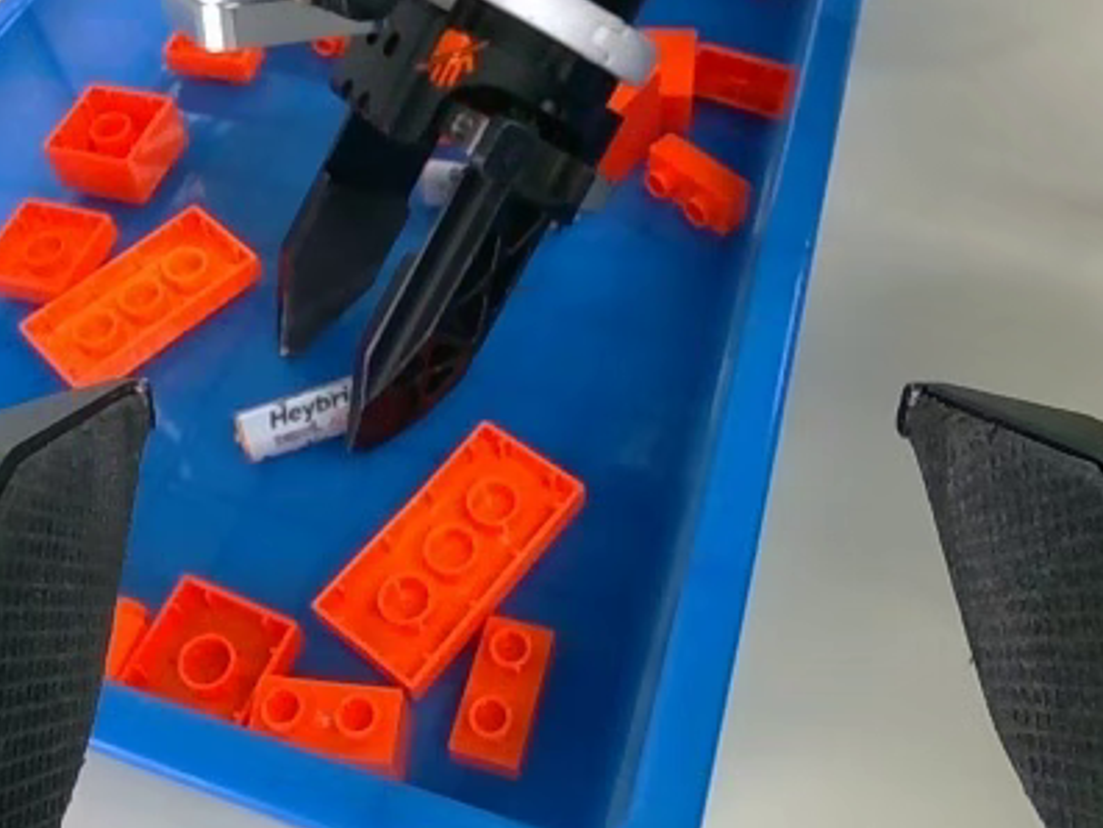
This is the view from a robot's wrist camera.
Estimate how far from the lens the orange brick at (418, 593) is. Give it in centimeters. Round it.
23
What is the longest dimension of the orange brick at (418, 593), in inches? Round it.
2
